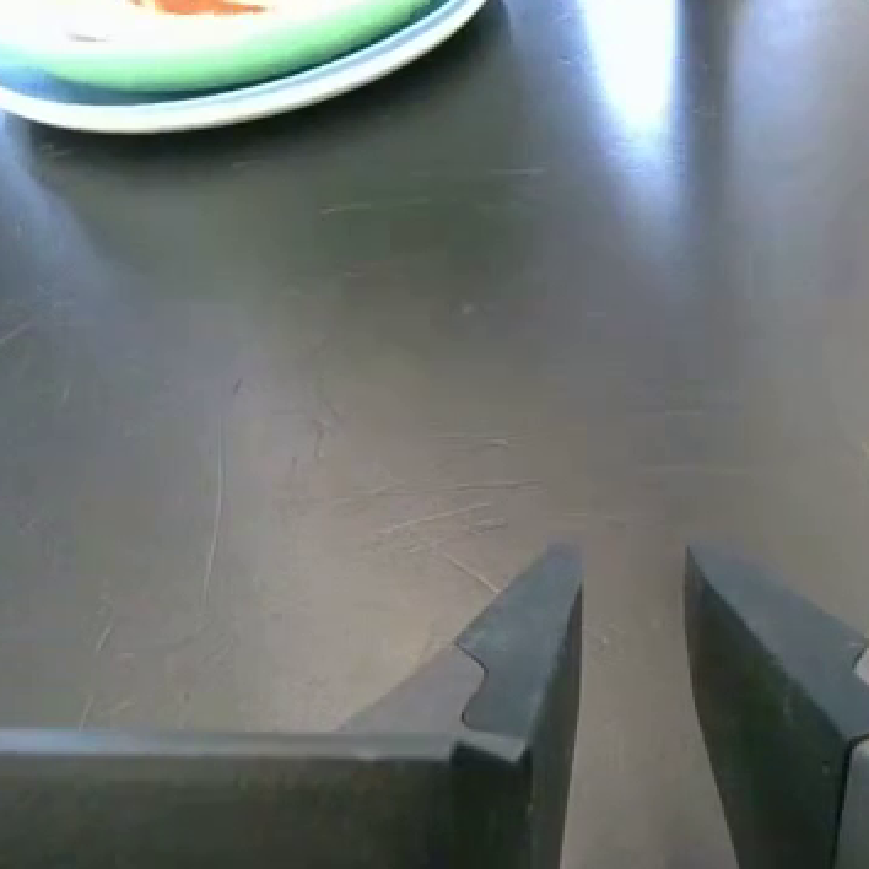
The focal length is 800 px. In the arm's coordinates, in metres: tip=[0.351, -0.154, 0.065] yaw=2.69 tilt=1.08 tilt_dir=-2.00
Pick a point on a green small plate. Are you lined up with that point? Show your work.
Green small plate: at (173, 55)
Going straight down, the gripper lands at: (626, 771)
Offset right in the picture ≈ -0.162 m
Offset up in the picture ≈ 0.260 m
Picture right, in the arm's axes = (cos(yaw), sin(yaw)) = (cos(2.69), sin(2.69)) = (-0.900, 0.436)
Picture up, in the arm's axes = (-sin(yaw), cos(yaw)) = (-0.436, -0.900)
Move = offset right * picture right + offset up * picture up = -0.162 * (-0.900, 0.436) + 0.260 * (-0.436, -0.900) = (0.032, -0.305) m
New position = tip + move = (0.351, -0.154) + (0.032, -0.305) = (0.383, -0.459) m
Distance to move = sqrt(0.032^2 + (-0.305)^2) = 0.307 m
Lined up (within 0.02 m)? 0.307 >= 0.02, so no
